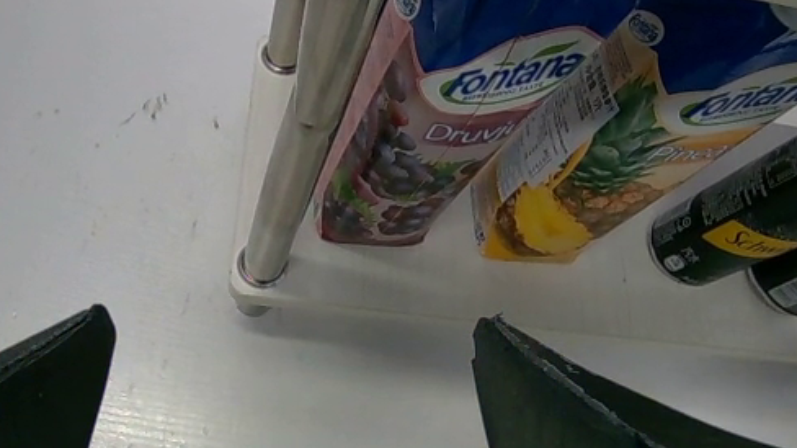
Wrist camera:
The separation between the fingertips and the dark can @ x=778, y=203 measures 33.7 centimetres.
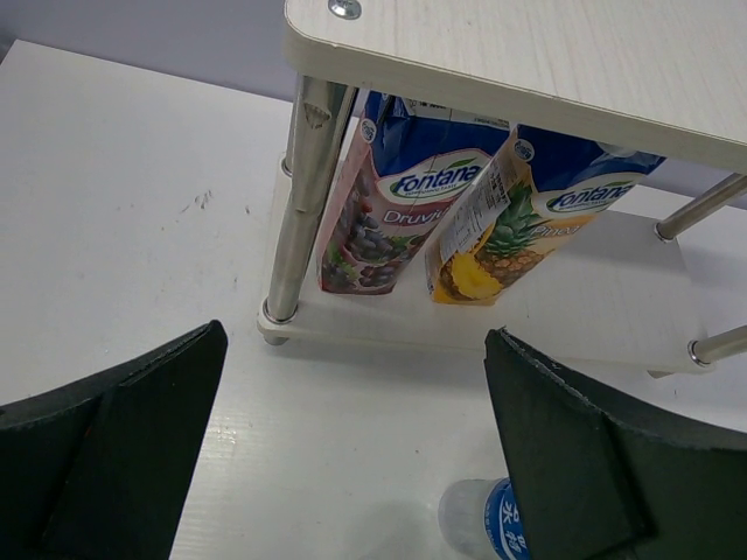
The separation between the fingertips and the bottle @ x=465, y=519 measures 35.9 centimetres.
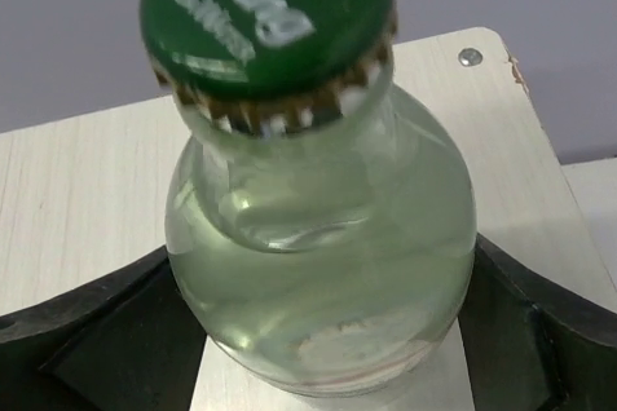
The separation between the fingertips and the bottle @ x=321, y=220 measures 6.4 centimetres.
